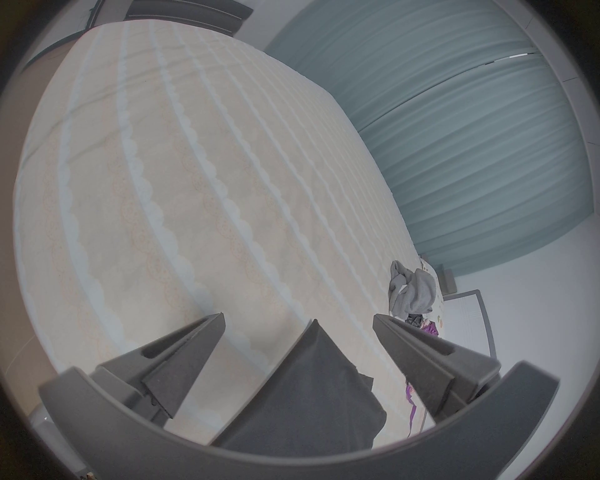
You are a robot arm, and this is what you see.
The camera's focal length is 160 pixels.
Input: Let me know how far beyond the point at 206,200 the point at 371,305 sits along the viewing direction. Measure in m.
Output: 0.174 metres
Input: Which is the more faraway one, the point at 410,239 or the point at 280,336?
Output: the point at 410,239
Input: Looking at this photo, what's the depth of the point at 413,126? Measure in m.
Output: 0.986 metres
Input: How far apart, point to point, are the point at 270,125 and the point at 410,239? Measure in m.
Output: 1.162 metres
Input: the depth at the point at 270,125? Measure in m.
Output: 0.280 metres
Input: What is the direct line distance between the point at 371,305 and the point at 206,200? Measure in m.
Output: 0.366 metres
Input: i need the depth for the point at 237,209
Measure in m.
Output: 0.182 metres
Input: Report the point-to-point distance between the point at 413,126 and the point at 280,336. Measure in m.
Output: 1.634 metres
